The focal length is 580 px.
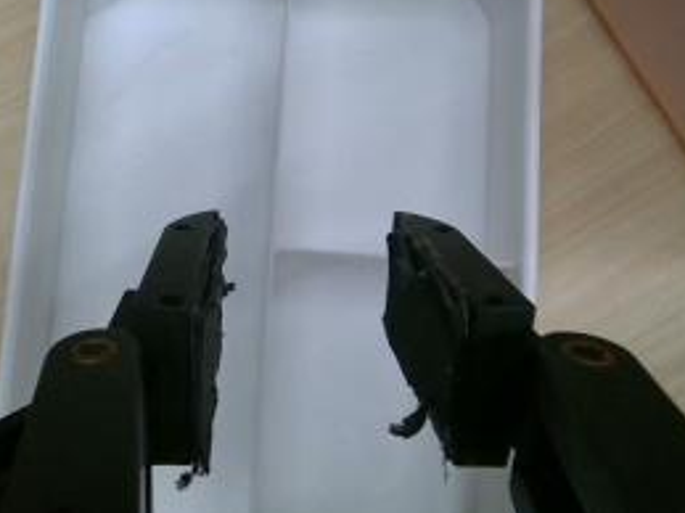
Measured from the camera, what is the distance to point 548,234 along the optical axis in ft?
0.702

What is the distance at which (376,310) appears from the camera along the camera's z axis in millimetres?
203

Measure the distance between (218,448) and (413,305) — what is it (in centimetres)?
12.2

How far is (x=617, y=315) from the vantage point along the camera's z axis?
8.48 inches

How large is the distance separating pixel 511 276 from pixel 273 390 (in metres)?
0.086

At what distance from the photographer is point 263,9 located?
205 mm

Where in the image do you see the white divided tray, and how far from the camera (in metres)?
[33,181], 0.166 metres

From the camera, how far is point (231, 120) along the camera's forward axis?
201 mm

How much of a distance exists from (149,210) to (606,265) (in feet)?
0.531

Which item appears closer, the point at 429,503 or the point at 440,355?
the point at 440,355

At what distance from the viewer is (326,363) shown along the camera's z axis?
199 mm

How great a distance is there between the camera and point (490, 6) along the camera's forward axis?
0.209 meters

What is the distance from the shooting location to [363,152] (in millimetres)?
206

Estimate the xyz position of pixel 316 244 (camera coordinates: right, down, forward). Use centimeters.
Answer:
(-1.0, -0.4, 20.2)

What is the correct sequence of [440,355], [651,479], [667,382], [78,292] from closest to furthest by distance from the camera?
1. [651,479]
2. [440,355]
3. [78,292]
4. [667,382]

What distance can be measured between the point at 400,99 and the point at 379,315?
0.078m

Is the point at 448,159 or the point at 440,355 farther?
the point at 448,159

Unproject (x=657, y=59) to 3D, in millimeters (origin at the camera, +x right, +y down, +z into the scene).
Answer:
(104, -66, 205)
